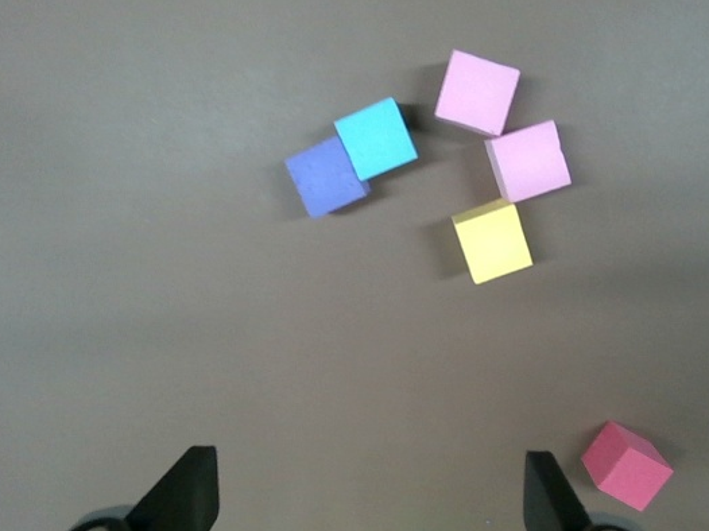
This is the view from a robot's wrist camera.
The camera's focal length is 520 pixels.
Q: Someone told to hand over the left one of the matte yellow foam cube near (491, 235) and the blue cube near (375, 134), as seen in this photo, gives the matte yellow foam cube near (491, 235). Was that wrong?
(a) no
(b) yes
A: b
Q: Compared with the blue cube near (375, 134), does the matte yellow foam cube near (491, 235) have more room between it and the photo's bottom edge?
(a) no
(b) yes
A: a
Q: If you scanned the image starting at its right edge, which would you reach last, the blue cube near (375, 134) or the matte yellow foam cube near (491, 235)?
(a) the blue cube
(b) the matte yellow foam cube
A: a
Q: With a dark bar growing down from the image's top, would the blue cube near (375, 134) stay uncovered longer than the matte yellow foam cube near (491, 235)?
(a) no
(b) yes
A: a
